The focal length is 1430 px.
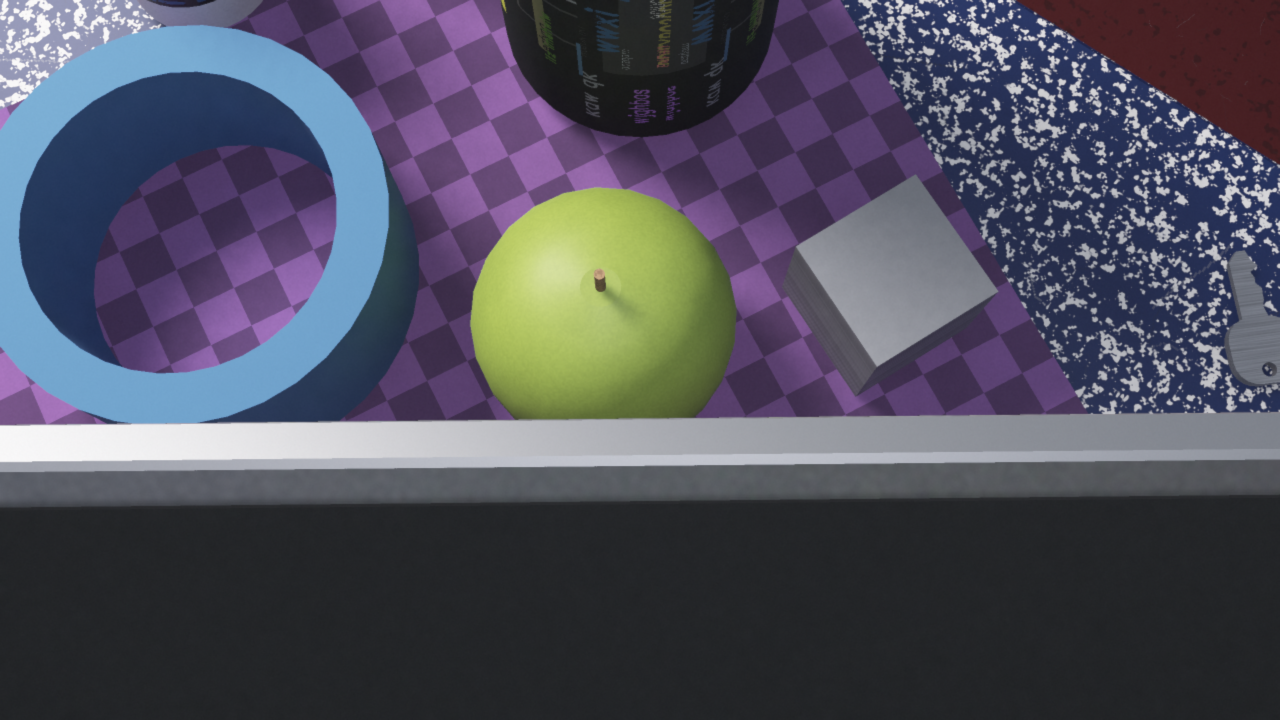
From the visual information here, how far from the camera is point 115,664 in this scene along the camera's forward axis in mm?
226

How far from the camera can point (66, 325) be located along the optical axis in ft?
1.15

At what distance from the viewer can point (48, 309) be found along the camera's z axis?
343 millimetres

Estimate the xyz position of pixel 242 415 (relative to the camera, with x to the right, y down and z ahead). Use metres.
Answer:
(-0.093, 0.013, 0.334)

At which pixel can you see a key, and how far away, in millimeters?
(1251, 328), 383 millimeters

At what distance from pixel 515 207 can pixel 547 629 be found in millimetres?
193

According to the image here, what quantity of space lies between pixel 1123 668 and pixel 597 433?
0.10 meters

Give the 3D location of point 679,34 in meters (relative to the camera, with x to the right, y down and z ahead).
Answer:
(0.009, -0.076, 0.333)

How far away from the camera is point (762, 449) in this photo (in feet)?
0.62

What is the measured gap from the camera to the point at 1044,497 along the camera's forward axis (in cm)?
19.4

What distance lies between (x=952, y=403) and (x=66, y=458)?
248 millimetres

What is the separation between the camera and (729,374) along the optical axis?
0.38m

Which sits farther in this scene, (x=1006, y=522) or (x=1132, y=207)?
(x=1132, y=207)

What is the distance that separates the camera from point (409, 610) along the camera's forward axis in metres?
0.21

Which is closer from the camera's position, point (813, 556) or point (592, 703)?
point (813, 556)

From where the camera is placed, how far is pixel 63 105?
34.8 cm

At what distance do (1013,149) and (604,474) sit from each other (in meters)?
0.25

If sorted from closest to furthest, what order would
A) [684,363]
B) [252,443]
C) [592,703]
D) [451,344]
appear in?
[252,443], [592,703], [684,363], [451,344]
